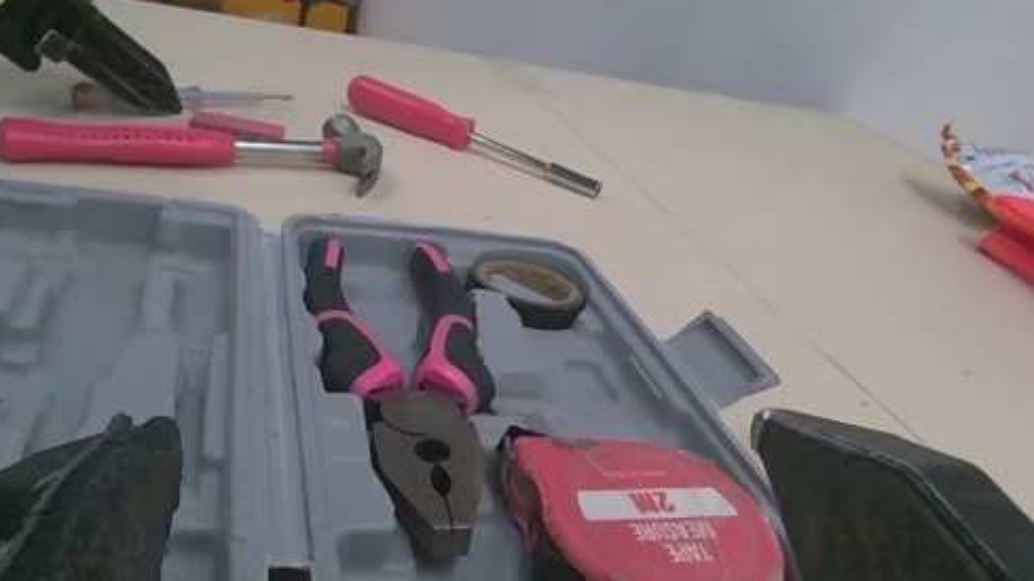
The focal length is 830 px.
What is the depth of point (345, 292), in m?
0.297
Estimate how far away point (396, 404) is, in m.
0.223
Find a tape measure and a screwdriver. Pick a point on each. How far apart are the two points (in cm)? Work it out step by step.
Tape measure: pixel (540, 294), depth ≈ 32.6 cm
Screwdriver: pixel (377, 100), depth ≈ 54.1 cm
Difference in the image plane ≈ 16.0 cm
Depth difference = 54.1 − 32.6 = 21.5 cm
Total distance = √(difference in the image plane² + depth difference²) = √(16.0² + 21.5²) = 26.8 cm
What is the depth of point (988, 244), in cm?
55.2
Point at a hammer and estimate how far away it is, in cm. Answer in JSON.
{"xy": [347, 148], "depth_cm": 43.6}
